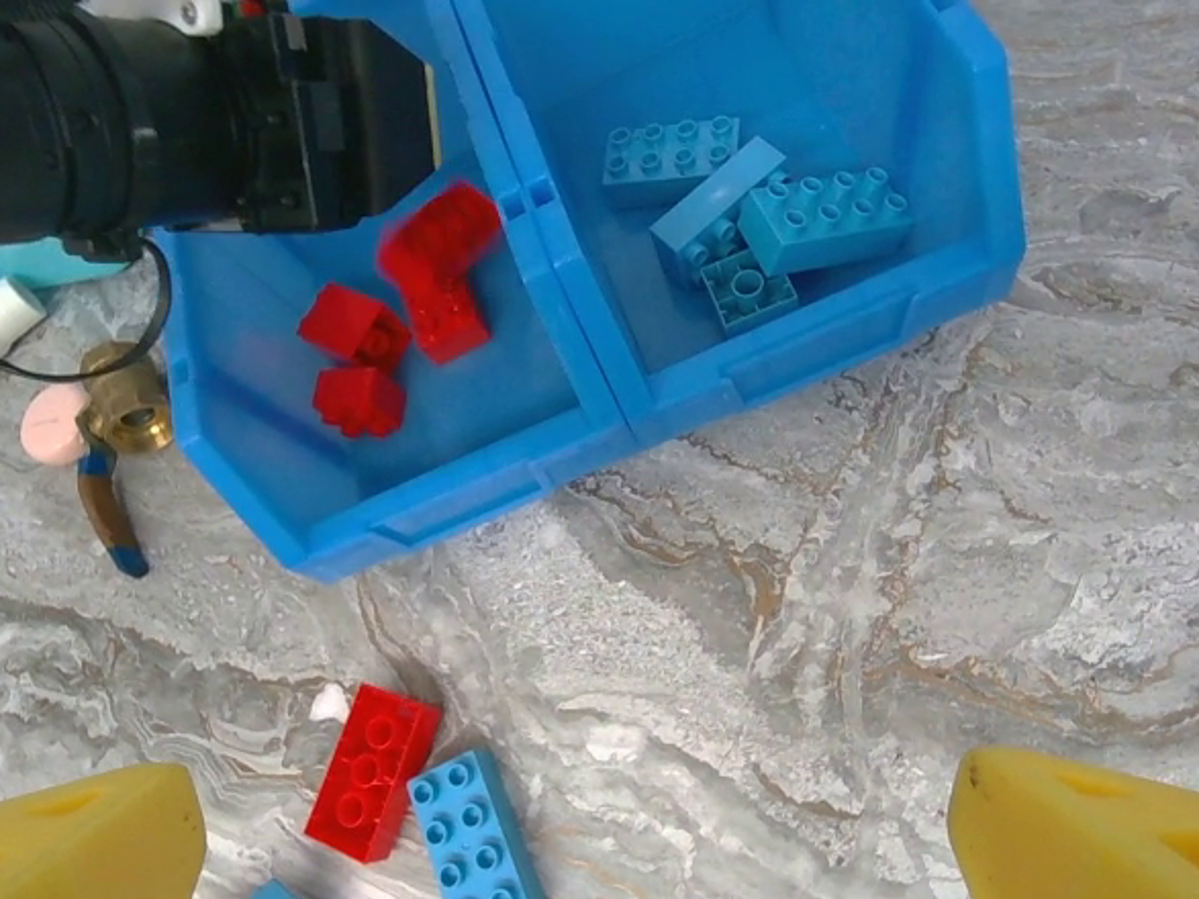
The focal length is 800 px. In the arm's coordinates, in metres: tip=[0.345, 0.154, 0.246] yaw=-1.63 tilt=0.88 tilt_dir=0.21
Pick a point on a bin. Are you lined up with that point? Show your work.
Bin: at (442, 501)
Where the gripper would land if lowered straight down: (765, 809)
Error right in the image ≈ -0.108 m
Error up in the image ≈ 0.117 m
Image right, in the arm's axes = (cos(yaw), sin(yaw)) = (cos(-1.63), sin(-1.63)) = (-0.059, -0.998)
Image up, in the arm's axes = (-sin(yaw), cos(yaw)) = (0.998, -0.059)
Move = error right × image right + error up × image up = -0.108 × (-0.059, -0.998) + 0.117 × (0.998, -0.059) = (0.123, 0.101) m
New position = tip + move = (0.345, 0.154) + (0.123, 0.101) = (0.468, 0.255) m
Distance to move = √(0.123² + 0.101²) = 0.159 m
Lined up (within 0.02 m)? 0.159 ≥ 0.02, so no
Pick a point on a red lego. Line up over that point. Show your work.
Red lego: at (372, 769)
Where the gripper would land if lowered straight down: (765, 809)
Error right in the image ≈ -0.156 m
Error up in the image ≈ 0.019 m
Image right, in the arm's axes = (cos(yaw), sin(yaw)) = (cos(-1.63), sin(-1.63)) = (-0.059, -0.998)
Image up, in the arm's axes = (-sin(yaw), cos(yaw)) = (0.998, -0.059)
Move = error right × image right + error up × image up = -0.156 × (-0.059, -0.998) + 0.019 × (0.998, -0.059) = (0.028, 0.155) m
New position = tip + move = (0.345, 0.154) + (0.028, 0.155) = (0.373, 0.309) m
Distance to move = √(0.028² + 0.155²) = 0.158 m
Already lined up (within 0.02 m)? 0.158 ≥ 0.02, so no
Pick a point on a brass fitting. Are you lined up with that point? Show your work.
Brass fitting: at (125, 409)
Where the gripper would land if lowered straight down: (765, 809)
Error right in the image ≈ -0.298 m
Error up in the image ≈ 0.200 m
Image right, in the arm's axes = (cos(yaw), sin(yaw)) = (cos(-1.63), sin(-1.63)) = (-0.059, -0.998)
Image up, in the arm's axes = (-sin(yaw), cos(yaw)) = (0.998, -0.059)
Move = error right × image right + error up × image up = -0.298 × (-0.059, -0.998) + 0.200 × (0.998, -0.059) = (0.217, 0.286) m
New position = tip + move = (0.345, 0.154) + (0.217, 0.286) = (0.562, 0.440) m
Distance to move = √(0.217² + 0.286²) = 0.359 m
Lined up (within 0.02 m)? 0.359 ≥ 0.02, so no
